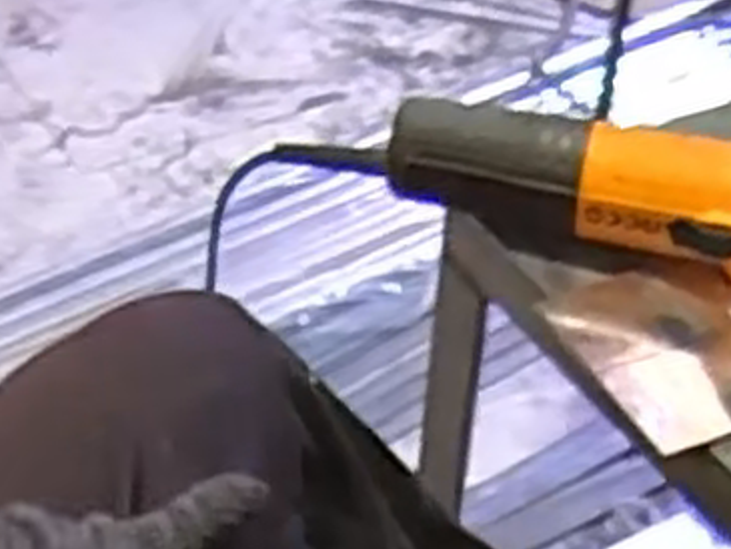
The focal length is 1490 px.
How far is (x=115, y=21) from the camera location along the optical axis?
197.8 centimetres

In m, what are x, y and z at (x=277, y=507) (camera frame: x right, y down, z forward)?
(-0.035, 0.093, 0.607)

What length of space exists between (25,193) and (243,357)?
1.14 m

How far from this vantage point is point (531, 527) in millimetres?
1361

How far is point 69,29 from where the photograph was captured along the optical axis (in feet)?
6.36

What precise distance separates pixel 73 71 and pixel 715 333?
1.27 m

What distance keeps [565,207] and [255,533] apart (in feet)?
0.82

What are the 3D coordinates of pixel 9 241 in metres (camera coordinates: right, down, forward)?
(-0.382, -0.037, 1.597)

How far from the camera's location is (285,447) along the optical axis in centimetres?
60.7

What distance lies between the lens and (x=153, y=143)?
1.73 metres

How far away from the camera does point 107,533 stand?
50.8 centimetres

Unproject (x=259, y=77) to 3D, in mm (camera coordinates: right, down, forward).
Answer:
(-134, -249, 1864)

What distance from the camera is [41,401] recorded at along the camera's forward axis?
0.58 meters

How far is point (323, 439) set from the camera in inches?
26.01

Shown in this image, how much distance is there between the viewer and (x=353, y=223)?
1586 mm
